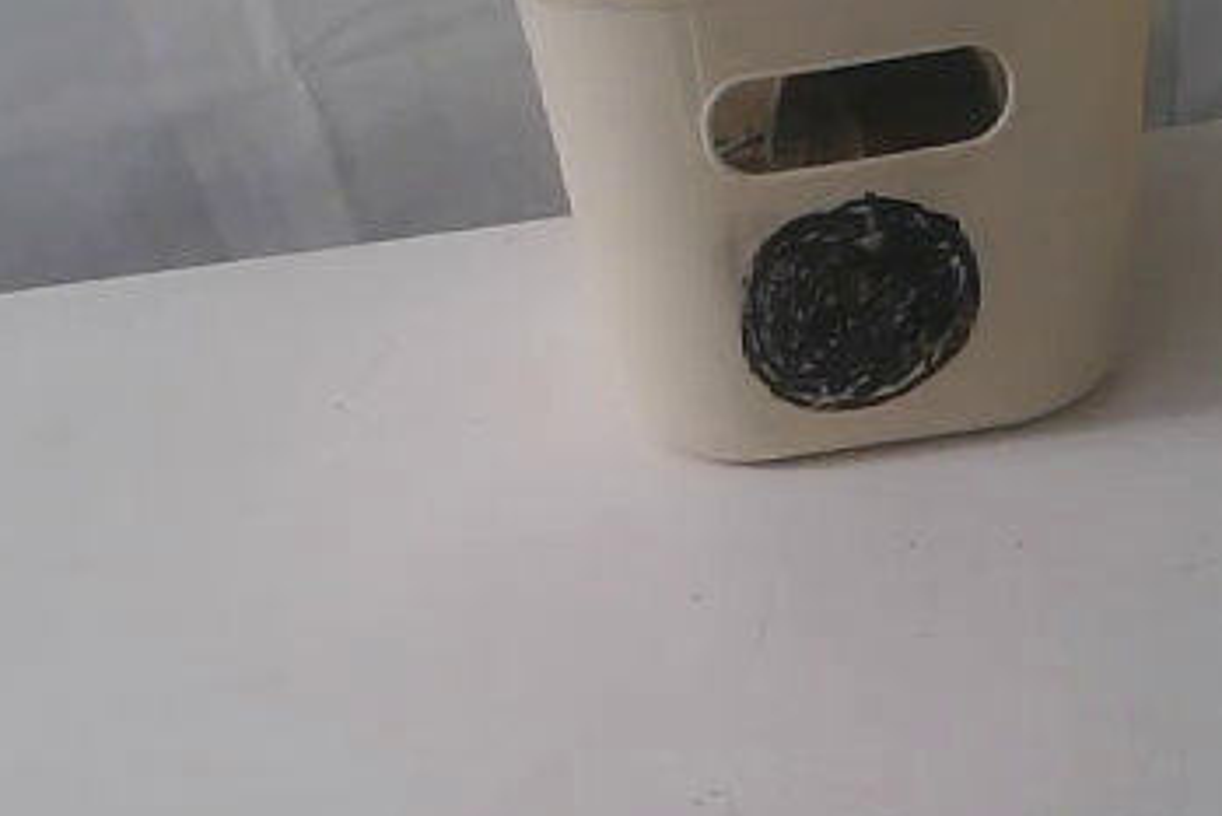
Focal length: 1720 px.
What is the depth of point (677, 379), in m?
0.497
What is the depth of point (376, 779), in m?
0.418
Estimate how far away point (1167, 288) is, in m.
0.575
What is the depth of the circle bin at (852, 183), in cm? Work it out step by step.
Actual size ≈ 15.8 cm
Opposite edges: (561, 157), (1139, 157)
Size in the image = 1139 − 561 = 578 px
Distance from the camera = focal length × actual size ÷ size in the image = 1720 × 15.8 ÷ 578 = 47.0 cm
